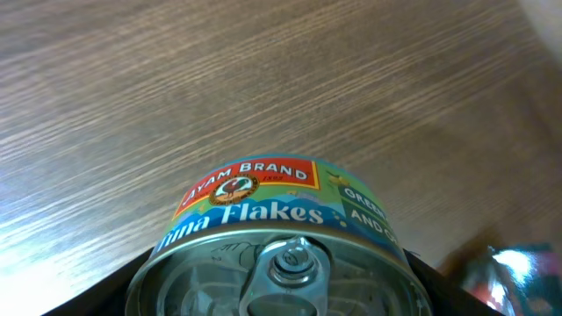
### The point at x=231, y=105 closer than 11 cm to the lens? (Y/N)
N

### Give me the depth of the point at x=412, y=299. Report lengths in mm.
69 mm

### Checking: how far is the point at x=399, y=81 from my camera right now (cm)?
19.0 cm

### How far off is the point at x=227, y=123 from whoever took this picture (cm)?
17.5 cm

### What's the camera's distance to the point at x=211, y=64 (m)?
0.177 m

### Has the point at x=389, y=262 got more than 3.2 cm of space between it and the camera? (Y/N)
Y

